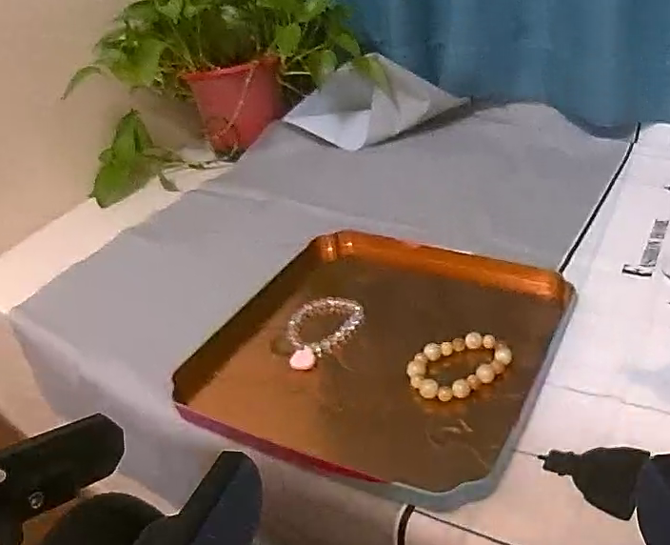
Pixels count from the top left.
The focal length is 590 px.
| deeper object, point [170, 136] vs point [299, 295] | Point [170, 136]. |
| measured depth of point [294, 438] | 379 mm. |
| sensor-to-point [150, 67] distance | 659 mm. |
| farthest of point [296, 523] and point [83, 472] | Point [296, 523]. |
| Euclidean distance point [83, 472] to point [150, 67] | 619 mm. |
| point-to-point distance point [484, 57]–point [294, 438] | 655 mm. |
